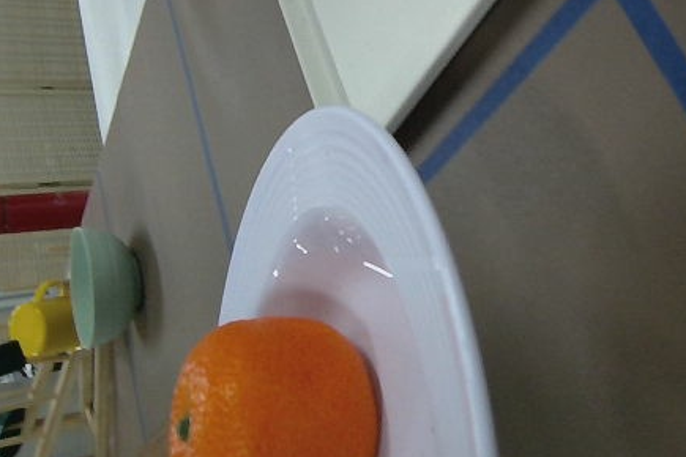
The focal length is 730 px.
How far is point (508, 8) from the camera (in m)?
0.293
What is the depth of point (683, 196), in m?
0.229
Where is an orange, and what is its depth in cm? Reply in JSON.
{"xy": [275, 407], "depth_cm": 19.8}
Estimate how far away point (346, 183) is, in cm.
20.4
